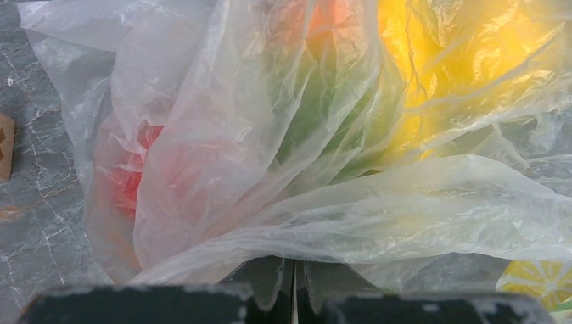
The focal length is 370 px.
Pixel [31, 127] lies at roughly 7.3 in from the camera.
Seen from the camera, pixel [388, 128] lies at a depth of 6.9 in.
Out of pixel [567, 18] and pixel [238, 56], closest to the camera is pixel [238, 56].
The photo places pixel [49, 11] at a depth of 7.3 in.
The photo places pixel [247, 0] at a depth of 6.7 in.
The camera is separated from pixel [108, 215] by 7.0 in.
